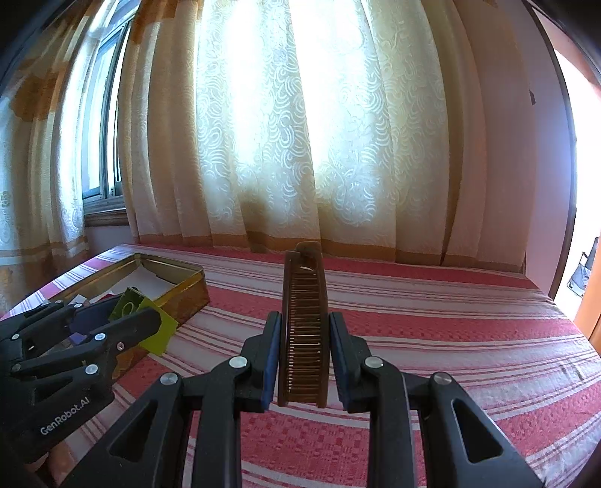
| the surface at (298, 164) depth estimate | 40 centimeters |
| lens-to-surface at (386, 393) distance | 6 centimeters |
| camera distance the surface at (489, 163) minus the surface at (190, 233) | -21 centimeters |
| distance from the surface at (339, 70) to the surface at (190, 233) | 49 centimeters |
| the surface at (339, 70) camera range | 31 centimeters |
